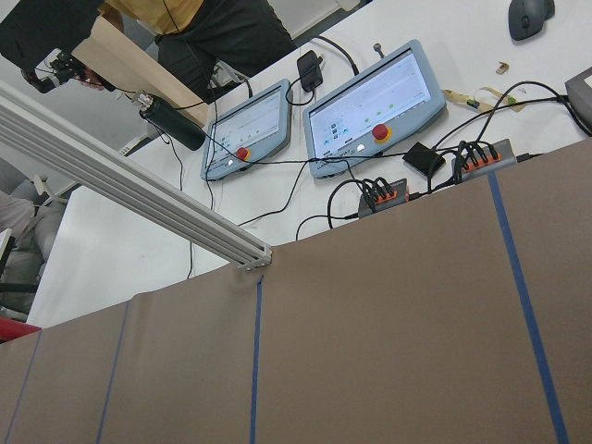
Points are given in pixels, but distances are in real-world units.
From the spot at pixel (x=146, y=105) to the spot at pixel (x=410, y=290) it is 92.9 centimeters.
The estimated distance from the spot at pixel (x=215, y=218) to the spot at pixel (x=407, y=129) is 39.2 centimeters.
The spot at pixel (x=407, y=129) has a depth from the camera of 78.6 centimeters.
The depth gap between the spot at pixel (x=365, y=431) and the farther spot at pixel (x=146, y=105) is 65.8 centimeters.
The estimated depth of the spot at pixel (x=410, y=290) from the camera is 56.5 centimeters.
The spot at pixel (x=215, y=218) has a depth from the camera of 64.8 centimeters.
